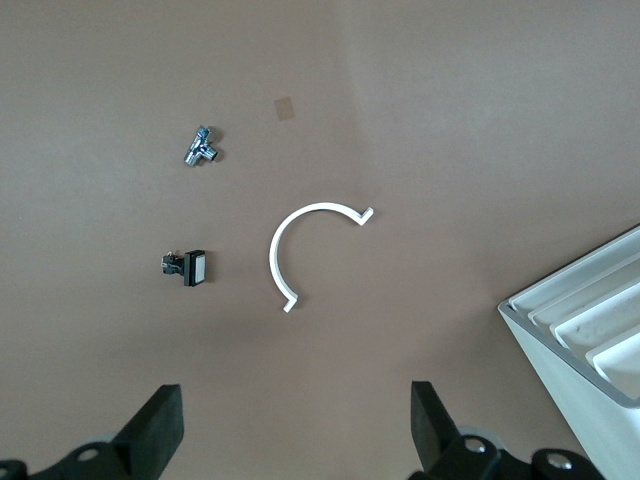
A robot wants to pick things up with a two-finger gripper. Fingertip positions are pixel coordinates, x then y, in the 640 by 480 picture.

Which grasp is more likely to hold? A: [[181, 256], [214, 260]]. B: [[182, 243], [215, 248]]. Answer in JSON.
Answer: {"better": "A", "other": "slips"}

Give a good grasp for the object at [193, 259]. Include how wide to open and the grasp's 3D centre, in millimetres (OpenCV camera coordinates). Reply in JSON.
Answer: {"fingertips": [[196, 288], [198, 245]], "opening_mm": 67, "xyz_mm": [-190, 34, 585]}

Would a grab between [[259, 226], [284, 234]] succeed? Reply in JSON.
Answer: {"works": false, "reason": "off_balance"}

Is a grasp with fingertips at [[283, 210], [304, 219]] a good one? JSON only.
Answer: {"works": false, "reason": "off_balance"}

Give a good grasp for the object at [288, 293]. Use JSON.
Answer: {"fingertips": [[264, 257], [285, 259]]}

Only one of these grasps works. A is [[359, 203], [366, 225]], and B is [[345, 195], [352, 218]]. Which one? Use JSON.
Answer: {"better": "A", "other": "finger_hits_object"}

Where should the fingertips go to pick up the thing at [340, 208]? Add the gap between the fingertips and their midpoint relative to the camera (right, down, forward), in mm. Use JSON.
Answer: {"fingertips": [[354, 232], [357, 197]], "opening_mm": 51, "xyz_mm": [48, -42, 568]}

